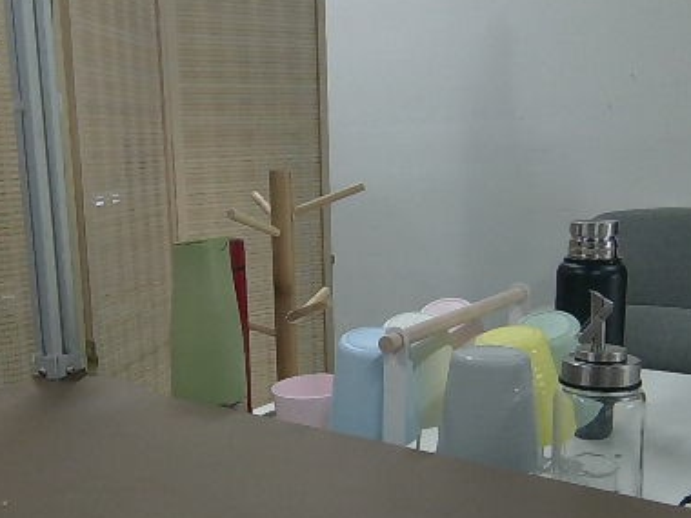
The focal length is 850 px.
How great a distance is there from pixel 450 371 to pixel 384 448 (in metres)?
0.079

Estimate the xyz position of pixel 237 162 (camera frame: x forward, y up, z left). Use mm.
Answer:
(1803, 204, 230)

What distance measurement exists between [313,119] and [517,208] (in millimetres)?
847

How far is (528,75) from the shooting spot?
2.475 metres

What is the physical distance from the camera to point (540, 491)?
50.8 cm

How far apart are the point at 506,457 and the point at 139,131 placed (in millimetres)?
1134

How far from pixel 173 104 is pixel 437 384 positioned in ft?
3.731

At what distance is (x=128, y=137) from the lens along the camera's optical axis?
1.514 meters

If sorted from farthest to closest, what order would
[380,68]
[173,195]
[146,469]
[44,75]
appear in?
[380,68] > [173,195] > [44,75] > [146,469]

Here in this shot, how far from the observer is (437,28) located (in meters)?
2.606

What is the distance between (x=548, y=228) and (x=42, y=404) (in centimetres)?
199.4

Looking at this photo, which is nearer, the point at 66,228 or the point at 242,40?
the point at 66,228

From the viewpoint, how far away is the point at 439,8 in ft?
8.519

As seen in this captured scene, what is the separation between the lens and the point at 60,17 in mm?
1327

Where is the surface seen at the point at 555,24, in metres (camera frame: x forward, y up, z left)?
(2.421, 0.636, -0.569)

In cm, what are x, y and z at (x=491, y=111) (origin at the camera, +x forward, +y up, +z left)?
(254.8, 42.5, -42.3)

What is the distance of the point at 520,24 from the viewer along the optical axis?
2.473 meters

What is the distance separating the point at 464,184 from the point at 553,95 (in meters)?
0.359

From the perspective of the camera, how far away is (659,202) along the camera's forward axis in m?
2.325

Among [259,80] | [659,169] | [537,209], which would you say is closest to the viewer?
[259,80]

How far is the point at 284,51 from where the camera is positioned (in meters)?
1.861

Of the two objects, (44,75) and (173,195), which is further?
(173,195)

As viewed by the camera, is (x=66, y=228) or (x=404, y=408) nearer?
(x=404, y=408)
